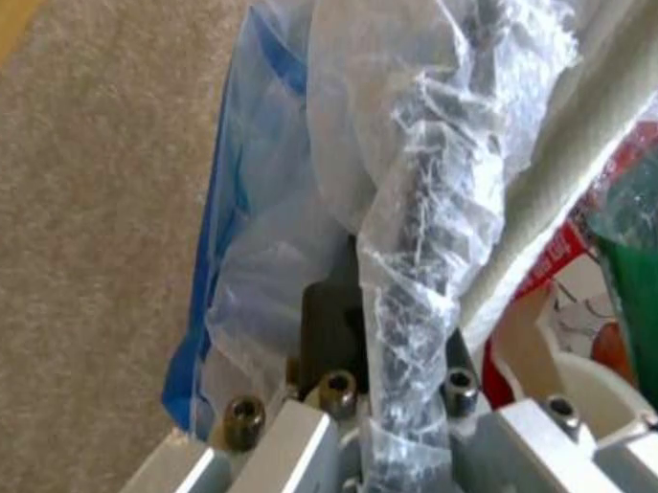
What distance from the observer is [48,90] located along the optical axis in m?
0.32

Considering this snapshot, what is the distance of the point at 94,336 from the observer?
31.0cm

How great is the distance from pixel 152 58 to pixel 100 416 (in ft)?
0.66

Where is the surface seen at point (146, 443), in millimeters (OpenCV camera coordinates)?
(-127, 103, 313)

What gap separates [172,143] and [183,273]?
7.5cm

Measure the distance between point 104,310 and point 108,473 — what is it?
8.2 cm

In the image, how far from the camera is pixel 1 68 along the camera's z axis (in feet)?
1.03

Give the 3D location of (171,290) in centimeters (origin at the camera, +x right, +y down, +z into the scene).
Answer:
(-11.5, 2.5, 33.6)

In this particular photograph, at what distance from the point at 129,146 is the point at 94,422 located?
14.8 cm

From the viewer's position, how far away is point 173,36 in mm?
366

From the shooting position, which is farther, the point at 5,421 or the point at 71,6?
the point at 71,6

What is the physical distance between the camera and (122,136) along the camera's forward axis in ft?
1.11

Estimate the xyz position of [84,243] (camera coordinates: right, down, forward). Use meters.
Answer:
(-0.169, -0.001, 0.317)

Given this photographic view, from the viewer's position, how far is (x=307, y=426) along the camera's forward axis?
0.09 metres

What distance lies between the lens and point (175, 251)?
0.34m

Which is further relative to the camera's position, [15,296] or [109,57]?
[109,57]

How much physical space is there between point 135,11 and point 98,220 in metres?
0.13

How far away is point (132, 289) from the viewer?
0.33 meters

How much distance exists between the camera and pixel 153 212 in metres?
0.34

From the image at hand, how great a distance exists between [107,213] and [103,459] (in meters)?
0.13
